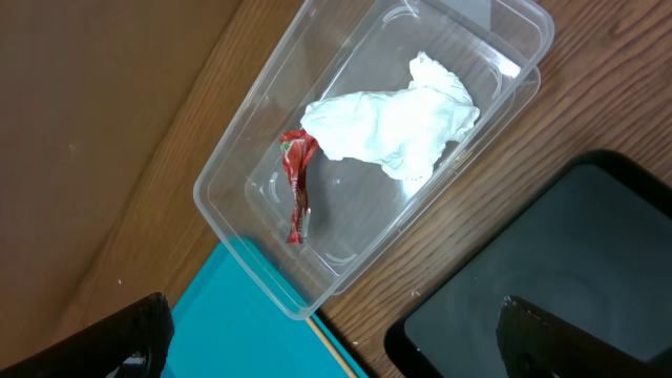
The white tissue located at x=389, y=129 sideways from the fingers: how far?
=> Just about 5.4 centimeters right.
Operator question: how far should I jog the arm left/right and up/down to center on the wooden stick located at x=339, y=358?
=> Move the gripper 0.6 centimeters right and 28.6 centimeters down.
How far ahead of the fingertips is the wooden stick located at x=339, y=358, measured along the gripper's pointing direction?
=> Close to 21.5 centimeters.
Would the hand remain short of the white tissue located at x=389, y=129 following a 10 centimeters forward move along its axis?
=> yep
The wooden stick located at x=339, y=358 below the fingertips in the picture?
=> Yep.
